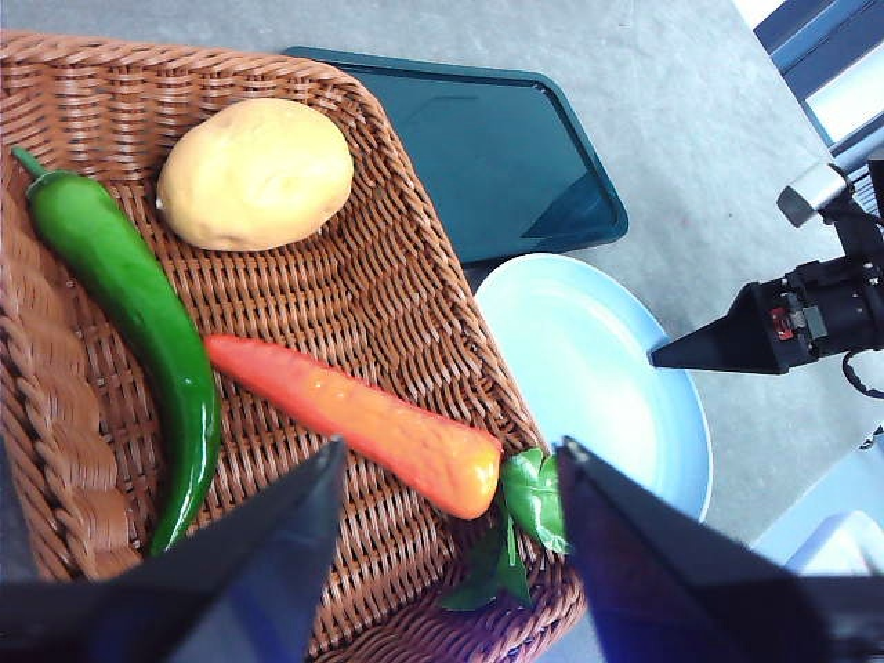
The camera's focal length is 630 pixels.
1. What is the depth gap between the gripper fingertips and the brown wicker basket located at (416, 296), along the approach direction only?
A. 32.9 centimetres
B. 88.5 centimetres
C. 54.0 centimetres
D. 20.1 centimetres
D. 20.1 centimetres
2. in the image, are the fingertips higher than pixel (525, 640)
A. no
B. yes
B. yes
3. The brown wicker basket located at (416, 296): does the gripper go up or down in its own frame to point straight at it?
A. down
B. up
A. down
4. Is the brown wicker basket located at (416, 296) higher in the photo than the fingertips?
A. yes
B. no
A. yes
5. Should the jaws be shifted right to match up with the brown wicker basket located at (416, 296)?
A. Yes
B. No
B. No
